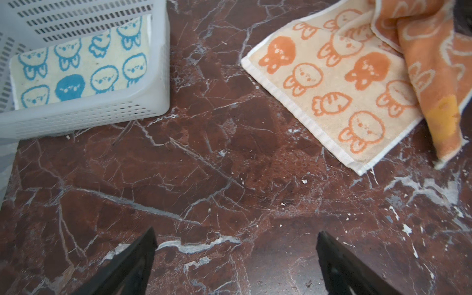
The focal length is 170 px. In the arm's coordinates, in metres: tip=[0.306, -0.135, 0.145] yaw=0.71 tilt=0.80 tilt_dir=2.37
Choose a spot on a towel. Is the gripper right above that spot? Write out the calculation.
Towel: pixel (361, 69)
Where the gripper would land: (242, 223)
Error right in the picture ~ 0.195 m
Error up in the picture ~ 0.215 m
Picture right, in the arm's axes = (cos(yaw), sin(yaw)) = (cos(0.71), sin(0.71)) = (0.758, 0.652)
Picture up, in the arm's axes = (-sin(yaw), cos(yaw)) = (-0.652, 0.758)
Move = error right * picture right + error up * picture up = 0.195 * (0.758, 0.652) + 0.215 * (-0.652, 0.758) = (0.008, 0.290) m
New position = tip + move = (0.306, -0.135) + (0.008, 0.290) = (0.314, 0.155) m
Length of the move = sqrt(0.008**2 + 0.290**2) = 0.290 m
Lined up (within 0.02 m)? 0.290 >= 0.02, so no
